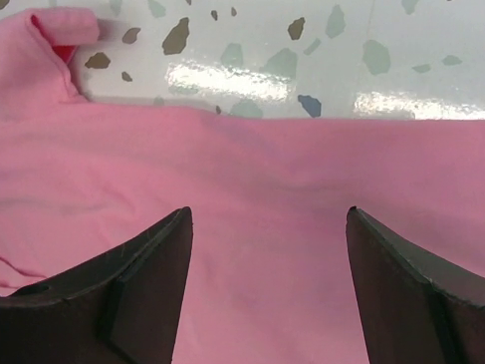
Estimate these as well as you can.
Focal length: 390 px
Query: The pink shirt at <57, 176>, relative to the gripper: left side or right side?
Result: Going by the photo, left.
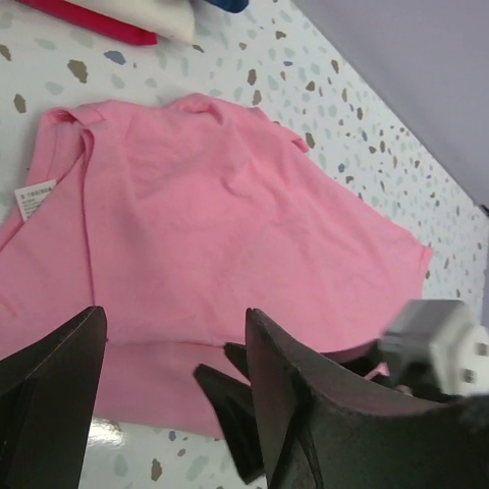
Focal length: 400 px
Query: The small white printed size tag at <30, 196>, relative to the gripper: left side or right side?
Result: Going by the photo, left.
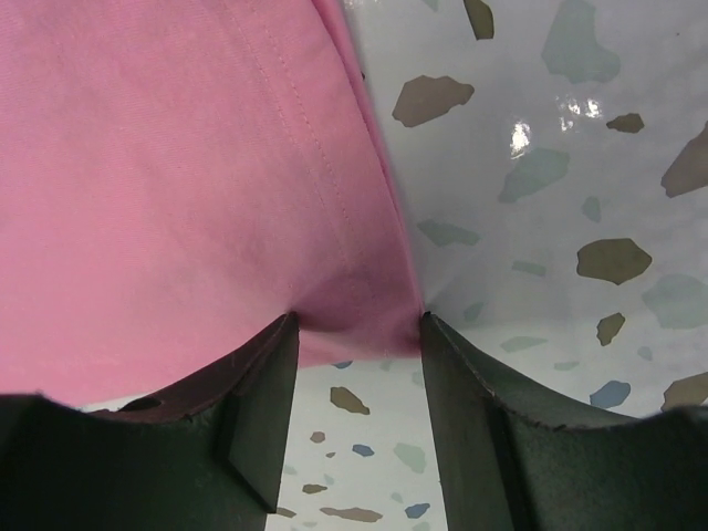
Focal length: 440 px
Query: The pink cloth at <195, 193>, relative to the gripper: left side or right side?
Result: Going by the photo, left.
